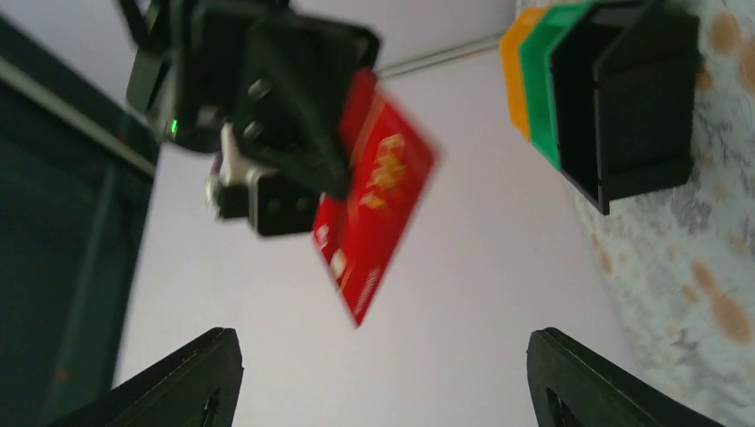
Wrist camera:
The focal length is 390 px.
Query: Distance and direction, both horizontal and vertical, from the gripper's aim to the black bin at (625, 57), in cm?
Result: 19.0 right and 5.5 up
Query: The red credit card, left or right of the fingertips, and how much, in cm?
Result: 1.0 left
Query: Estimate how much forward motion is left before the fingertips draw level with the black bin. Report lengths in cm.
Result: 25.7
Query: In the end effector frame, what up/down move lines me up with the red credit card, in cm?
Result: 0.7 up
